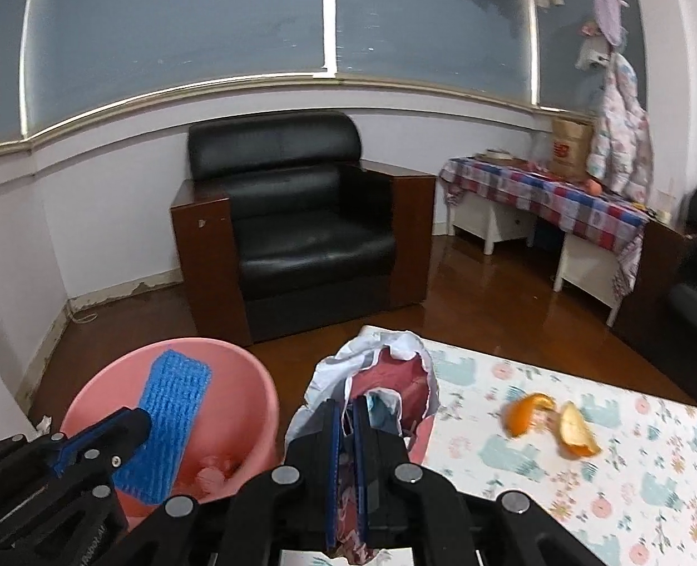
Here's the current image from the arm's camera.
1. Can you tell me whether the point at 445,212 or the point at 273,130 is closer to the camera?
It's the point at 273,130.
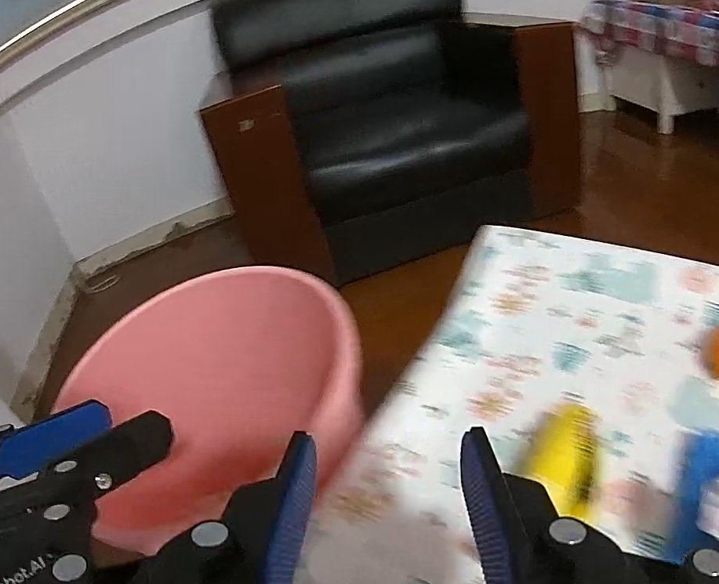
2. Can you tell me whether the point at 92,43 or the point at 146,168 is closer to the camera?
It's the point at 92,43.
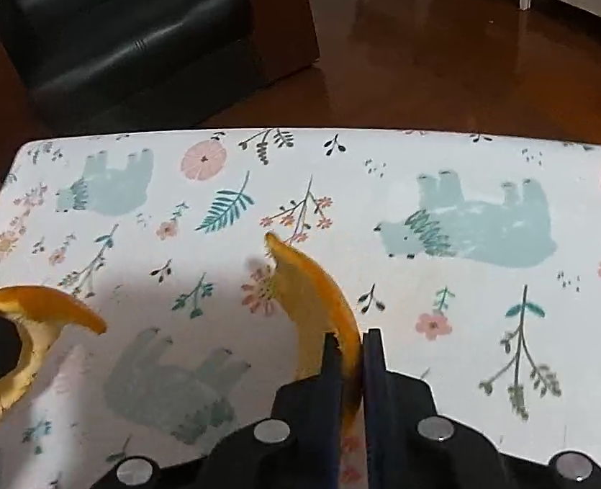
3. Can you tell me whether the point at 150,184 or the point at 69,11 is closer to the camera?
It's the point at 150,184.
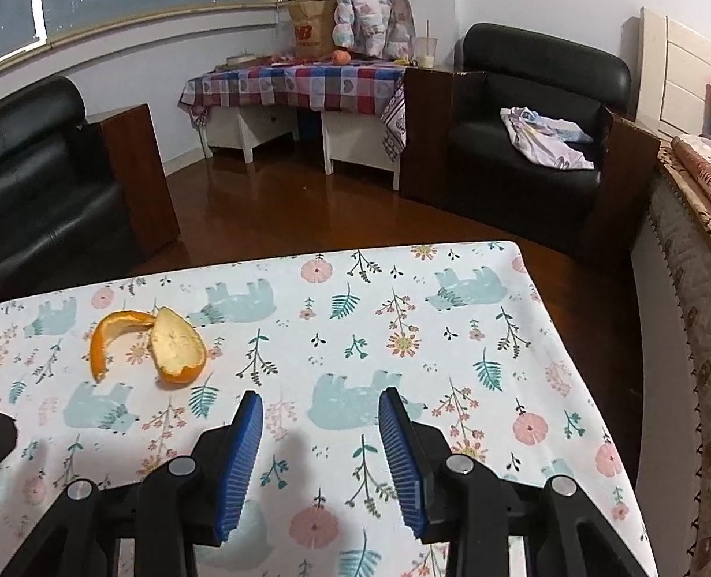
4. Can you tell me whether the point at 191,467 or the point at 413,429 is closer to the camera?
It's the point at 191,467.
